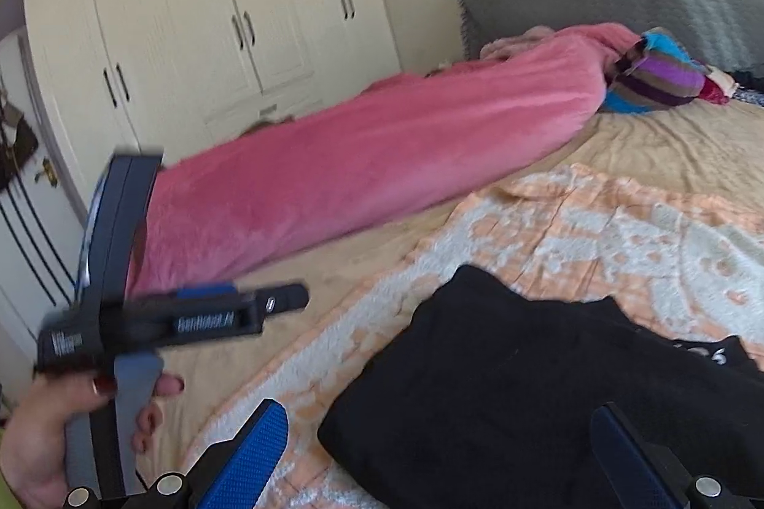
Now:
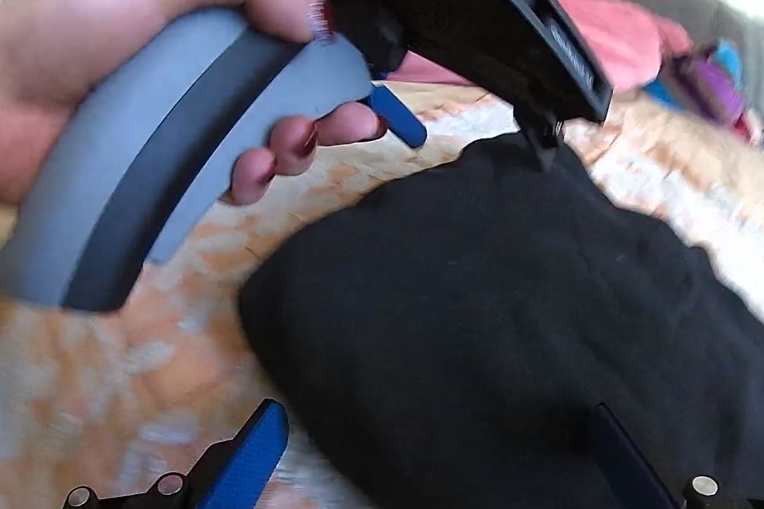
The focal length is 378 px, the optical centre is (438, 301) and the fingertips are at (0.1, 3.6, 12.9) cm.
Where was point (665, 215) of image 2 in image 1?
[596, 272]
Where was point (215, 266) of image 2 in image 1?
[302, 416]
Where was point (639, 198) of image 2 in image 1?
[573, 266]
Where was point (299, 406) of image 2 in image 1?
[362, 480]
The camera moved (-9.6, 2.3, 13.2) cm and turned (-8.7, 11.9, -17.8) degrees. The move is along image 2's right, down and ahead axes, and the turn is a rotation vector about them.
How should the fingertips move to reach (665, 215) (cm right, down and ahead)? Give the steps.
In image 1: (596, 272)
Lens distortion: too large to triangulate
Estimated depth ≈ 27.9 cm
Right of the camera ≈ 19.6 cm
Down from the camera ≈ -7.5 cm
Offset = (right, down, depth) − fingertips = (19.6, -7.5, 27.9) − (0.1, 3.6, 12.9) = (19.5, -11.1, 15.0) cm
Would the fingertips close on that exact spot? no
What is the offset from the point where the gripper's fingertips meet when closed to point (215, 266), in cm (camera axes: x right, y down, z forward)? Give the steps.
In image 1: (302, 416)
Lens distortion: too large to triangulate
Estimated depth ≈ 15.3 cm
Right of the camera ≈ -10.4 cm
Down from the camera ≈ -1.6 cm
Offset = (right, down, depth) − fingertips = (-10.4, -1.6, 15.3) − (0.1, 3.6, 12.9) = (-10.5, -5.2, 2.4) cm
Would the fingertips close on that exact spot? no
